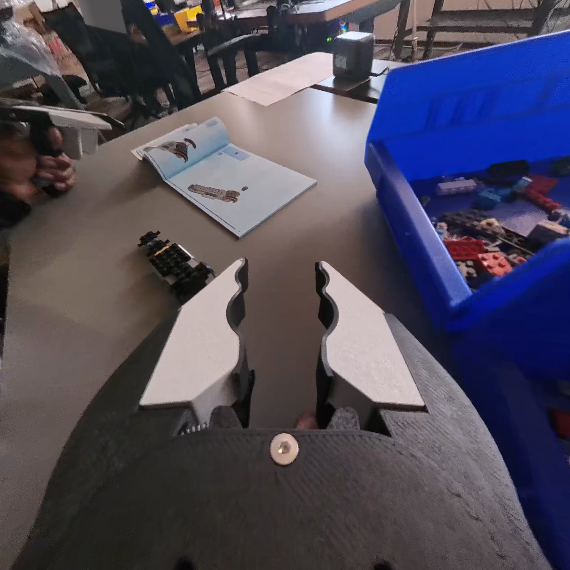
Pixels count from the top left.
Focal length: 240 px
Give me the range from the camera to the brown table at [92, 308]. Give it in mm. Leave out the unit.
239

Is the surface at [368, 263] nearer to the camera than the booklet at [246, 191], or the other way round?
surface at [368, 263]

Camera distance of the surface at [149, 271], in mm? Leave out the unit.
257

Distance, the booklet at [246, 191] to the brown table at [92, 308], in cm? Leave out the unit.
21.7

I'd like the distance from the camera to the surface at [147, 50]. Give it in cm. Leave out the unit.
234.3

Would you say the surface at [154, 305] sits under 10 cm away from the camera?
Nope.

